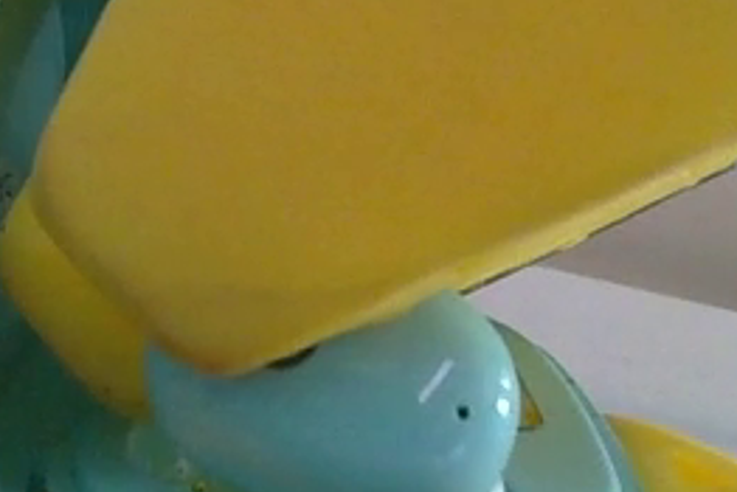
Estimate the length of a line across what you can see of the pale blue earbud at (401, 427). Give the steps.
True span ≈ 1.9 cm
Opposite edges: (189, 467), (518, 406)
Apparent span = sqrt((518 - 189)^2 + (467 - 406)^2) = 335 px
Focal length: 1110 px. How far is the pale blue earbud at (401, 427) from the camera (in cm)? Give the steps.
Depth = focal length * true span / apparent span = 1110 * 1.9 / 335 = 6.3 cm
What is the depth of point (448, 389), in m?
0.062
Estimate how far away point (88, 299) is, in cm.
6.3
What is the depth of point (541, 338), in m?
0.593
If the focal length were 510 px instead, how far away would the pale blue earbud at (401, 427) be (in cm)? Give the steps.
Depth = focal length * true span / apparent span = 510 * 1.9 / 335 = 2.9 cm
